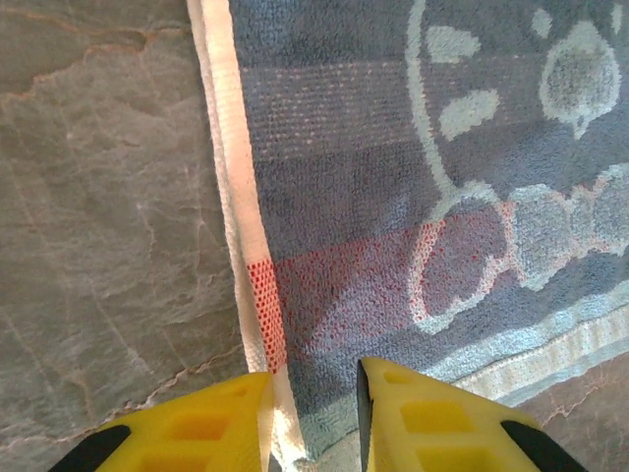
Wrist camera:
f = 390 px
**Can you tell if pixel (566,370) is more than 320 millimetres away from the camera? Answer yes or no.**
no

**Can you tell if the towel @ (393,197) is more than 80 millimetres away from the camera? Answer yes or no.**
yes

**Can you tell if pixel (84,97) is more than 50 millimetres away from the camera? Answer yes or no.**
yes

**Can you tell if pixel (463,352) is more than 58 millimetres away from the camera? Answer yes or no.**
yes

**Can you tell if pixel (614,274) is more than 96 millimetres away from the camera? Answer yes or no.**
yes

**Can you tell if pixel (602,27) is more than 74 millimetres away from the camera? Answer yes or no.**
yes

